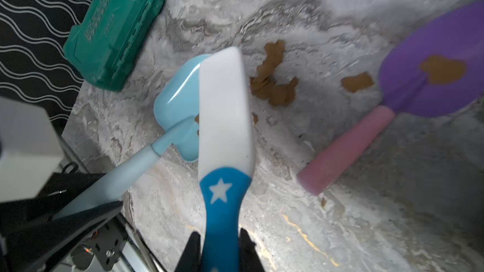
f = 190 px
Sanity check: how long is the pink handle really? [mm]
Best guess, 105 mm.

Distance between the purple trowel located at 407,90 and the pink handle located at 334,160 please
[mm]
Best guess: 94 mm.

